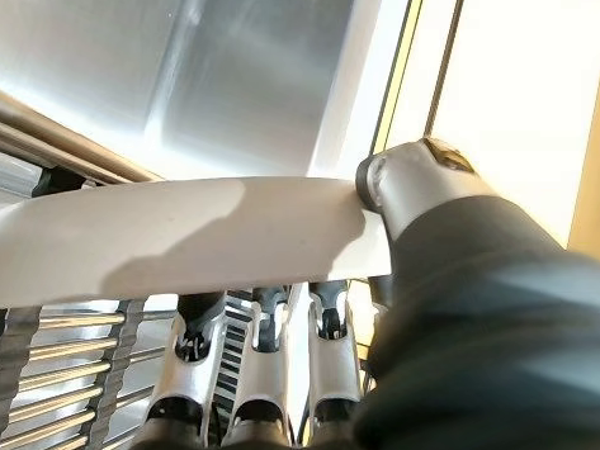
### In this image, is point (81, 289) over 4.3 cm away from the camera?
yep

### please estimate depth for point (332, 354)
11.3 cm

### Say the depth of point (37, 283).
9.9 cm

